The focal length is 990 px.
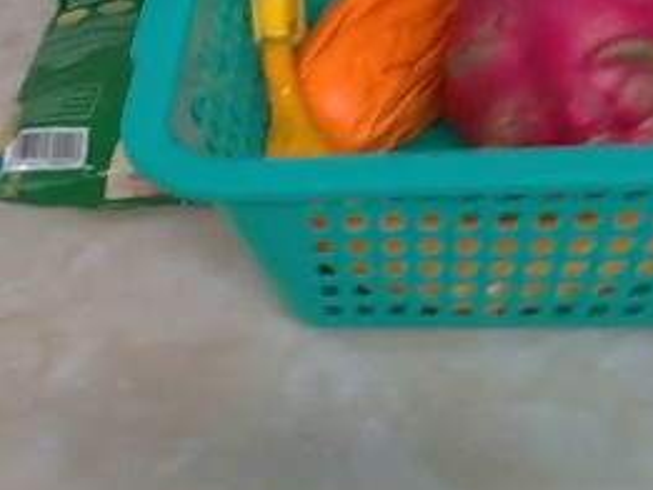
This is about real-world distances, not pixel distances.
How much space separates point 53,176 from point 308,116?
116 millimetres

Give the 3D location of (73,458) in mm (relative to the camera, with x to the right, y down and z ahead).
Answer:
(-85, 72, 323)

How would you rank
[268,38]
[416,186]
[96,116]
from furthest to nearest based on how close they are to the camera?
[96,116] > [268,38] > [416,186]

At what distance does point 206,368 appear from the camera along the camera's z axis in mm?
345

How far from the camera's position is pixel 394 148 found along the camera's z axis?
381 millimetres

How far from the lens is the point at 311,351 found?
1.138ft

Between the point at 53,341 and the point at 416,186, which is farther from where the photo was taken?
the point at 53,341

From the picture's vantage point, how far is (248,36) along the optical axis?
0.364 m

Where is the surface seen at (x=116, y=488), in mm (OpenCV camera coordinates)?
(-69, 80, 314)

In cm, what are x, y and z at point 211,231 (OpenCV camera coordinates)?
(-4.7, -0.5, 39.3)

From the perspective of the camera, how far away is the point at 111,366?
1.145 feet

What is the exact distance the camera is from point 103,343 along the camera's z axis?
0.357 meters

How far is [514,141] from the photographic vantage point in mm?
327

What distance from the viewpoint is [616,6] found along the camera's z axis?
1.024ft

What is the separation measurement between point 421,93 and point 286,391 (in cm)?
12.3

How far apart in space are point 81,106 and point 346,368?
0.164 meters

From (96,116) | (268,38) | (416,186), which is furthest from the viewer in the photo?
(96,116)

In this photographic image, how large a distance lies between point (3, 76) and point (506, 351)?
28.9 centimetres

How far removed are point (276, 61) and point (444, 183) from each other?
12.3cm

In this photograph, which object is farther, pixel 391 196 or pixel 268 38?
pixel 268 38

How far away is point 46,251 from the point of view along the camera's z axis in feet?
1.289

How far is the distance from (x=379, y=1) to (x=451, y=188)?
0.147m
